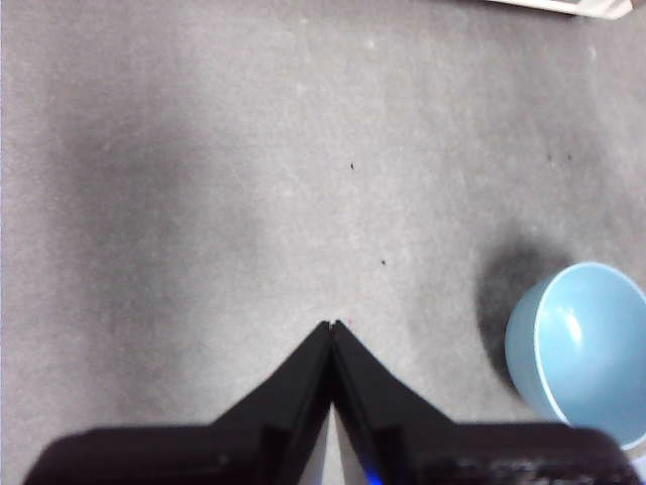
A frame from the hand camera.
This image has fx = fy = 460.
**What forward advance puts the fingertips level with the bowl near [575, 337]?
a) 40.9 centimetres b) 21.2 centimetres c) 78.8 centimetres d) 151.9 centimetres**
b

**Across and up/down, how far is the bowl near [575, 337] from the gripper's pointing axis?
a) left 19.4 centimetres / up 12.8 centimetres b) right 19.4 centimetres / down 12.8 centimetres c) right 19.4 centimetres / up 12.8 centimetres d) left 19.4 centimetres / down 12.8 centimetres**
b

